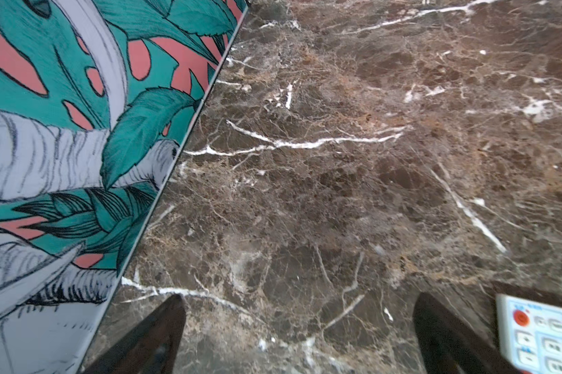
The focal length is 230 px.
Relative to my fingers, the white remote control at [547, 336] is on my right.
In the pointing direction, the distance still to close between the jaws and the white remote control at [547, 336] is 1.3 inches.
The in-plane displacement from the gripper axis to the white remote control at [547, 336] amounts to 6.9 inches to the right and 3.2 inches down.
